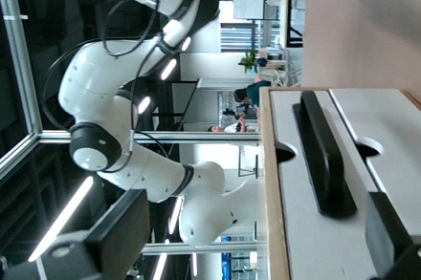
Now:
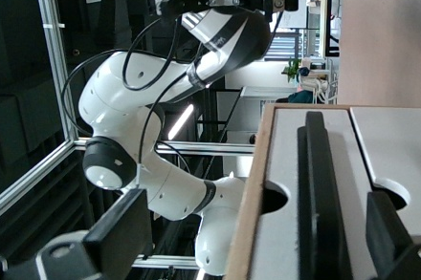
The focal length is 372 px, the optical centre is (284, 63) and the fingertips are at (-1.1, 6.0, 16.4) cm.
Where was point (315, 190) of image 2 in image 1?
[322, 141]
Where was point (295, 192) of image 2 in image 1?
[300, 148]
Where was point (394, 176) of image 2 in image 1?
[370, 135]
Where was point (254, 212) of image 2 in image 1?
[275, 162]
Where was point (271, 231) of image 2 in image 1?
[289, 173]
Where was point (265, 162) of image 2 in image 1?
[273, 130]
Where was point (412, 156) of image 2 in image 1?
[382, 122]
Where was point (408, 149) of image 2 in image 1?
[378, 118]
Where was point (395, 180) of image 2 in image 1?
[371, 138]
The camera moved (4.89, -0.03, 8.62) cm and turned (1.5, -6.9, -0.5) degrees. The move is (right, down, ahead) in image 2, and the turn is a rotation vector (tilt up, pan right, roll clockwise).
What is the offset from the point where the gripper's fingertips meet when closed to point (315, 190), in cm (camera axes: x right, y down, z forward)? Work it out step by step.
Same point in image 1: (322, 141)
Lens distortion: small
Corrected for the turn = (322, 141) rotated by (-1.5, 6.9, 0.5) degrees = (368, 153)
Disparity in x = 368 - 315 = 53 px
Pixels from centre = 368 - 284 = 84 px
Depth = (focal length × move right - pixels from centre × move ahead) / disparity = (372 × 4.89 - 84 × 8.62) / 53 = (1819.08 - 724.08) / 53 = 1095 / 53 = 20.7 cm
Right of the camera = (x - centre x) × depth / focal length = (315 - 284) × 20.7 / 372 = 1.7 cm
Down from the camera = (y - centre y) × depth / focal length = (190 - 63) × 20.7 / 372 = 7.1 cm
Offset = (right, down, depth) - fingertips = (1.7, 7.1, 20.7) - (-1.1, 6.0, 16.4) = (2.8, 1.1, 4.3) cm
Between the fingers? no
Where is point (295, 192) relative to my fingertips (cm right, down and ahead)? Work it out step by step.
Same point in image 1: (300, 148)
Lens distortion: small
Corrected for the turn = (300, 148) rotated by (-1.5, 6.9, 0.5) degrees = (345, 160)
Disparity in x = 345 - 295 = 50 px
Pixels from centre = 345 - 284 = 61 px
Depth = (focal length × move right - pixels from centre × move ahead) / disparity = (372 × 4.89 - 61 × 8.62) / 50 = (1819.08 - 525.82) / 50 = 1293.26 / 50 = 25.9 cm
Right of the camera = (x - centre x) × depth / focal length = (295 - 284) × 25.9 / 372 = 0.8 cm
Down from the camera = (y - centre y) × depth / focal length = (192 - 63) × 25.9 / 372 = 9.0 cm
Offset = (right, down, depth) - fingertips = (0.8, 9.0, 25.9) - (-1.1, 6.0, 16.4) = (1.9, 3.0, 9.5) cm
Between the fingers? no
